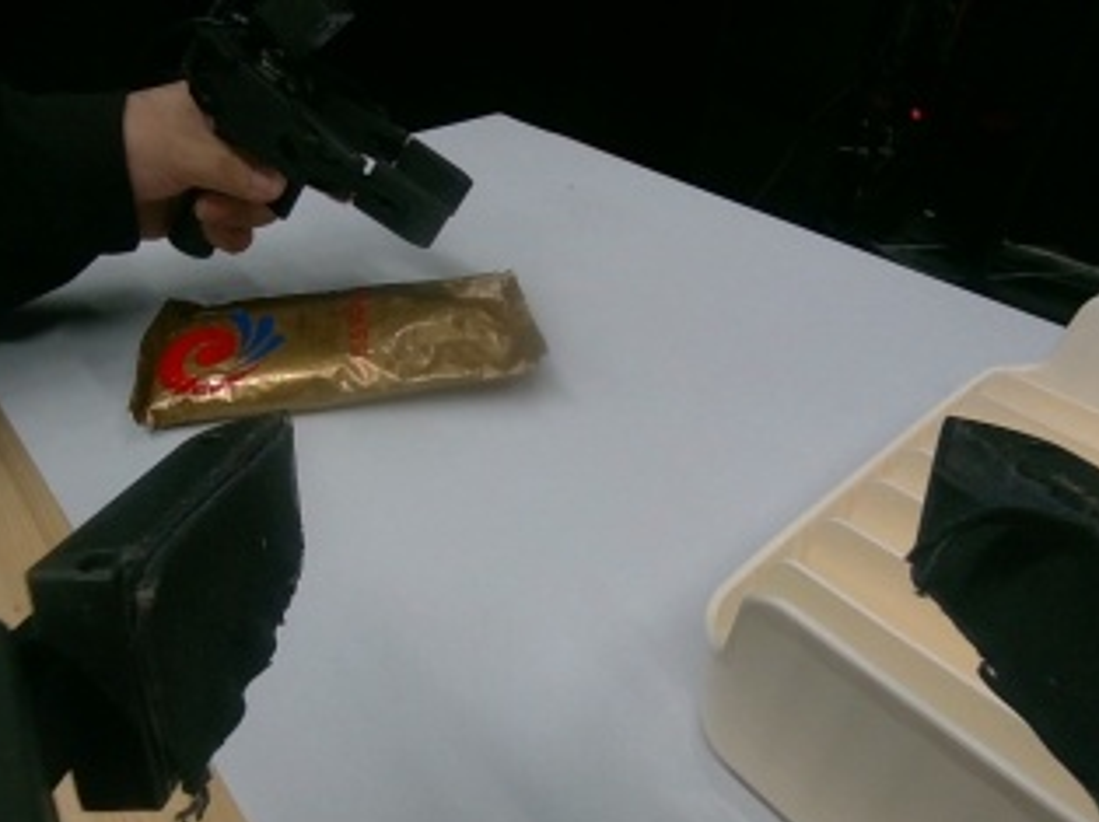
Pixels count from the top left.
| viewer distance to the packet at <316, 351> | 36.6 centimetres |
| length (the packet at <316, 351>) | 19.3 centimetres |
